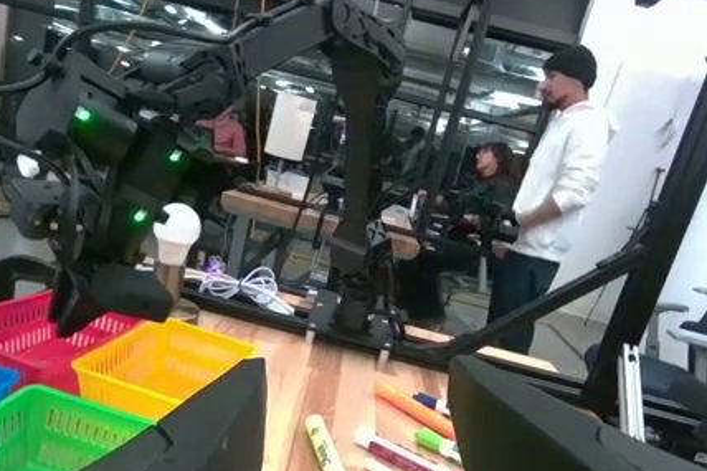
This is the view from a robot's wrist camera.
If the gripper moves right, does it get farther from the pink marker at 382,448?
No.

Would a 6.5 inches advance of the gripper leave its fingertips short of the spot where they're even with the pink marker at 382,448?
Yes.

